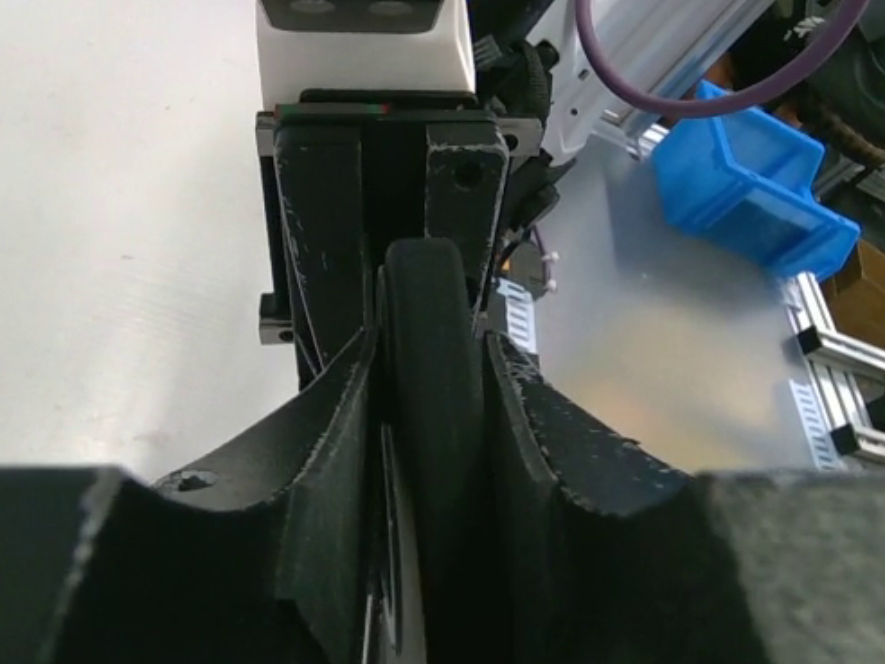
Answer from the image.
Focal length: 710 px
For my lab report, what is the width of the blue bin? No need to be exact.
254mm
